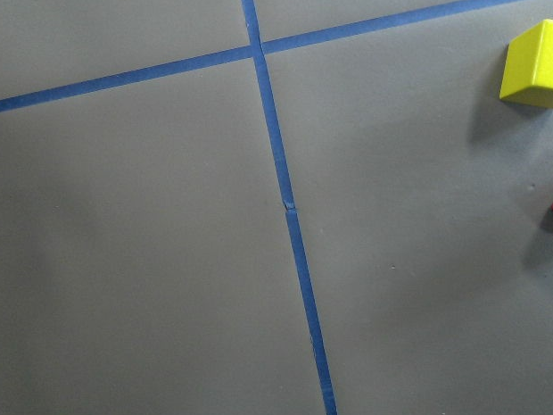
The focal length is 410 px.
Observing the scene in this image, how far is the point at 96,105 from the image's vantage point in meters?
0.346

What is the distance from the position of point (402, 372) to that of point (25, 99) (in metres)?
0.399

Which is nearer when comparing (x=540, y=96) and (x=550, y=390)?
(x=540, y=96)

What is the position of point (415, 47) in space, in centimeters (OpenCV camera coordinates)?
(11.5, -13.2, 34.4)

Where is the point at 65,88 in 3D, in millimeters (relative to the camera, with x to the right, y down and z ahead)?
(-176, -99, 345)

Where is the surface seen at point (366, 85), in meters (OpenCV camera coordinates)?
(0.075, -0.102, 0.346)

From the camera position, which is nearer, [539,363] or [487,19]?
[487,19]

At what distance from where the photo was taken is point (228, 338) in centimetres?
36.1

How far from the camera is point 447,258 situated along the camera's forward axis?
1.172 ft

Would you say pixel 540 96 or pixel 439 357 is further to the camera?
pixel 439 357

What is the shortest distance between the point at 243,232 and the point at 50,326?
18.8 cm

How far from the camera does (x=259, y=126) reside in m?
0.348

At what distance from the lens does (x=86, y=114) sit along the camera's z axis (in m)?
0.347

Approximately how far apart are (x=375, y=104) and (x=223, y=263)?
186 mm

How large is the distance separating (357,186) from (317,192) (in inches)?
1.32

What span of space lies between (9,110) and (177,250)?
18.4cm

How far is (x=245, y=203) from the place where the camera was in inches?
13.89

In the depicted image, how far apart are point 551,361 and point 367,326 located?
166 millimetres

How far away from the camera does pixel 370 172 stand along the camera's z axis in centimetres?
35.1

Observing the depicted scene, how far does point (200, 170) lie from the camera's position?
0.351 m

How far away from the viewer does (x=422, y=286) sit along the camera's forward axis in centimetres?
35.9
